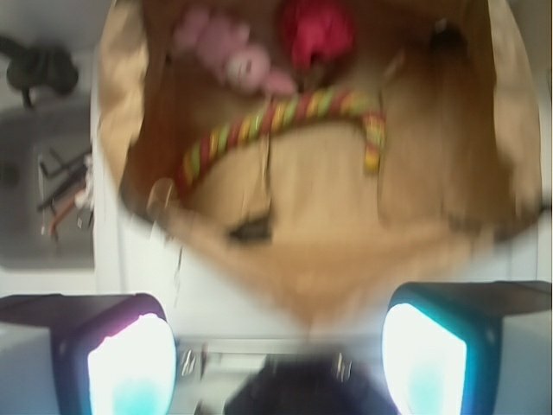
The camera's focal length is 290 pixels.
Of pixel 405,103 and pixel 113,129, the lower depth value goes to pixel 113,129.
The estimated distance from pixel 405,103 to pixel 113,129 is 24.2 cm.
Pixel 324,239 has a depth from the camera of 26.1 cm.
